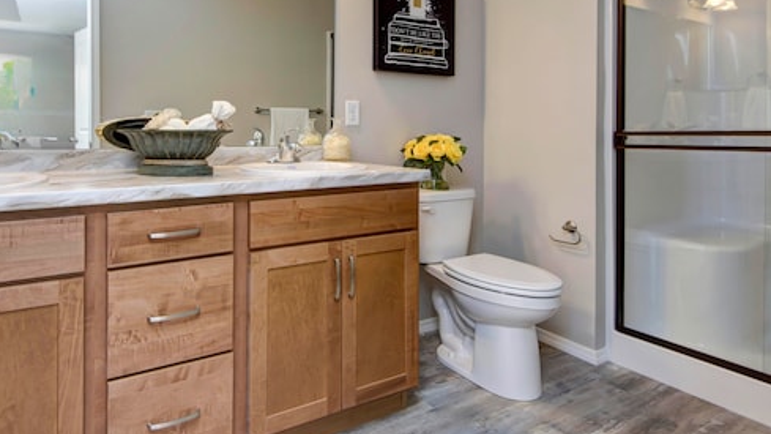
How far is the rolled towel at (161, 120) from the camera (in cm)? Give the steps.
Endpoints: (144, 126), (182, 114)
True size ≈ 13.2 cm
Size in pixels = √((182 - 144)² + (126 - 114)²) = 40 px
Focal length ≈ 490 px
Distance from the camera = focal length × true size / size in pixels = 490 × 13.2 / 40 = 161.7 cm
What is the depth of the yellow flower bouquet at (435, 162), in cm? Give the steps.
Endpoints: (401, 152), (466, 152)
True size ≈ 29.6 cm
Size in pixels = 466 - 401 = 65 px
Distance from the camera = focal length × true size / size in pixels = 490 × 29.6 / 65 = 223.1 cm
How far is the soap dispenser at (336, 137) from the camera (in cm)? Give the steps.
Endpoints: (335, 118), (335, 161)
True size ≈ 19.0 cm
Size in pixels = 161 - 118 = 43 px
Distance from the camera = focal length × true size / size in pixels = 490 × 19.0 / 43 = 216.5 cm
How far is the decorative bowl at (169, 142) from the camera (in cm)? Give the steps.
Endpoints: (120, 130), (231, 131)
True size ≈ 35.0 cm
Size in pixels = √((231 - 120)² + (131 - 130)²) = 111 px
Distance from the camera = focal length × true size / size in pixels = 490 × 35.0 / 111 = 154.5 cm
